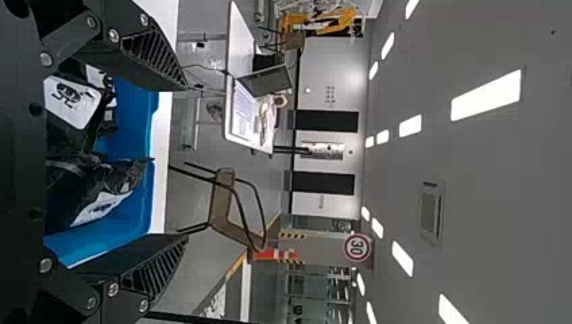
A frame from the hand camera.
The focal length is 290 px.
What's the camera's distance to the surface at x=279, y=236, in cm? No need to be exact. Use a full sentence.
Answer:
The distance between the lens and the surface at x=279, y=236 is 853 cm.
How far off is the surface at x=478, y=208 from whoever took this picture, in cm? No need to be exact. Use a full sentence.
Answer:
Along the camera's viewing axis, the surface at x=478, y=208 is 302 cm out.
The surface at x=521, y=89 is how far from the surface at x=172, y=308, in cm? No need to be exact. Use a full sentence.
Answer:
The segment joining the surface at x=172, y=308 and the surface at x=521, y=89 has a length of 338 cm.
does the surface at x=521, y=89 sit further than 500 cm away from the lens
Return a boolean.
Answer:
False
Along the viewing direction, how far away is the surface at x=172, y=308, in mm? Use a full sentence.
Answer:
From the lens, the surface at x=172, y=308 is about 2330 mm away.
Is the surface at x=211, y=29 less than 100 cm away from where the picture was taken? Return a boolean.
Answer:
False
